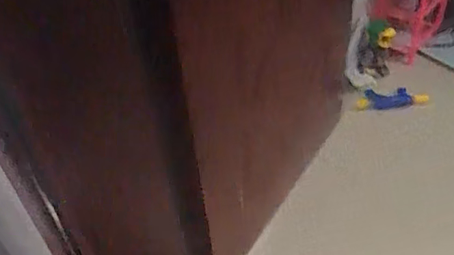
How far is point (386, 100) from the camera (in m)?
1.762
